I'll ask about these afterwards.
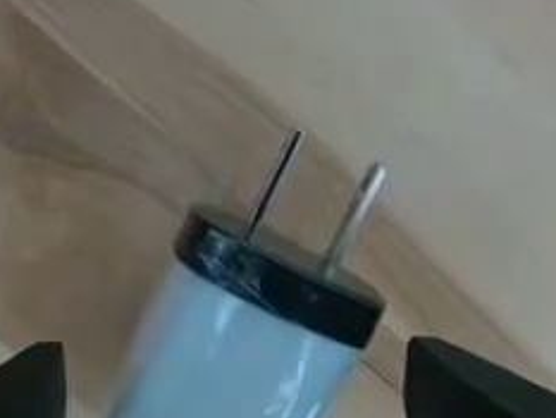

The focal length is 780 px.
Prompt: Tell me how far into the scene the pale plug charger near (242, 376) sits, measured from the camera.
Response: 10.4 cm.

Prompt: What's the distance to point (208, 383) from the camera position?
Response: 10.4 cm.

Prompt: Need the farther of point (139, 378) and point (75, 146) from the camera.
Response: Point (75, 146).

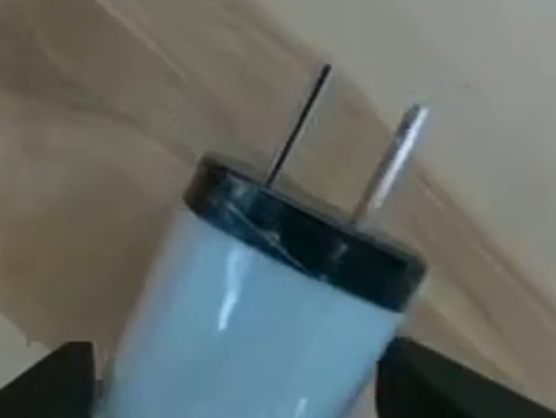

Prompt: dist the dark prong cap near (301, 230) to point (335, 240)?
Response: 0.4 cm.

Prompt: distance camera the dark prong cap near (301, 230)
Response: 8.7 cm.

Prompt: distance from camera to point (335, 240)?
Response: 8.7 cm.

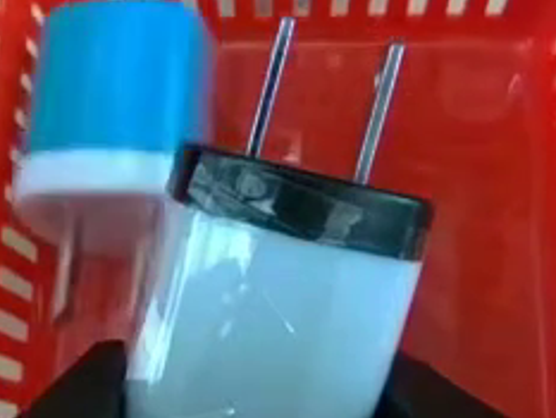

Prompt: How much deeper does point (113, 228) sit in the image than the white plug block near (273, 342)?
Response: 4.0 cm.

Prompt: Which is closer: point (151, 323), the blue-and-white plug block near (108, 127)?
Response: Point (151, 323).

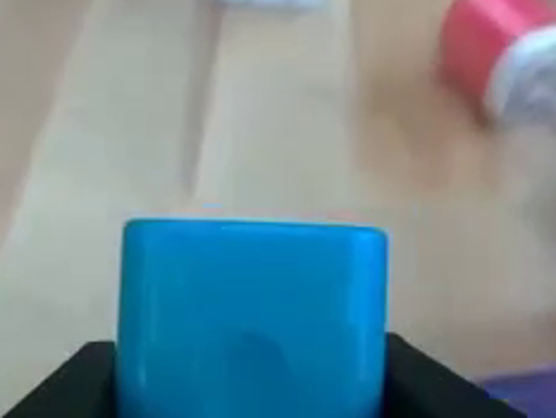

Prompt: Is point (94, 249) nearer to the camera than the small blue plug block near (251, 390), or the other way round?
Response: The small blue plug block near (251, 390).

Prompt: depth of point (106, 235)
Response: 19.8 cm.

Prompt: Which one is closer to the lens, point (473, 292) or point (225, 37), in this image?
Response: Point (473, 292).

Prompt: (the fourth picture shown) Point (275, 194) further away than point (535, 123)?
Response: No.

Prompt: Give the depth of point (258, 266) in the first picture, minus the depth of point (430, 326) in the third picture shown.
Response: -3.6 cm.

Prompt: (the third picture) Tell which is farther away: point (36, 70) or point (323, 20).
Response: Point (323, 20).

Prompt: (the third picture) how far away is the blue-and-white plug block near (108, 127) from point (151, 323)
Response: 3.9 cm.

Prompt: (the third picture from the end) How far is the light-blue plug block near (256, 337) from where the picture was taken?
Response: 8.8 cm.

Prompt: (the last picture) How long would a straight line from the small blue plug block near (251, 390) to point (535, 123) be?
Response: 18.9 cm.

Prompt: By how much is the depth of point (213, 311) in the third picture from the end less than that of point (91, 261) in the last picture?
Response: 10.5 cm.

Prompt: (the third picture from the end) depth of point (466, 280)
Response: 13.0 cm.

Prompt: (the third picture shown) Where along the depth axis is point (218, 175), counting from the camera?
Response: 8.5 cm.

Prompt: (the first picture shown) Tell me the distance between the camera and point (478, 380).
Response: 9.2 cm.

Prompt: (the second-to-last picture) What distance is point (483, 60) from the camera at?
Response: 15.3 cm.

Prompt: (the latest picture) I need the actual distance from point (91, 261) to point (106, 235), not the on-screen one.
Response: 0.9 cm.

